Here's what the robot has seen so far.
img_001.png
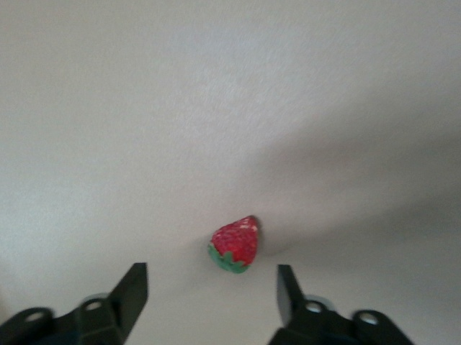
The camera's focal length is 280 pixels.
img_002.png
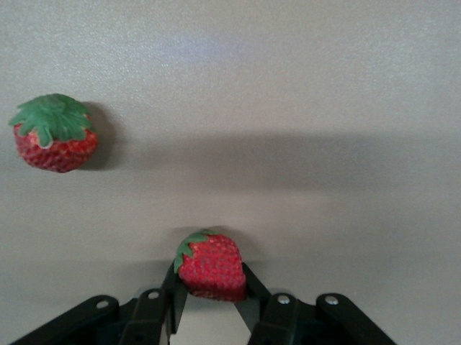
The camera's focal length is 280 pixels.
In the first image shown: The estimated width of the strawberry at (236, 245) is 3.5cm.
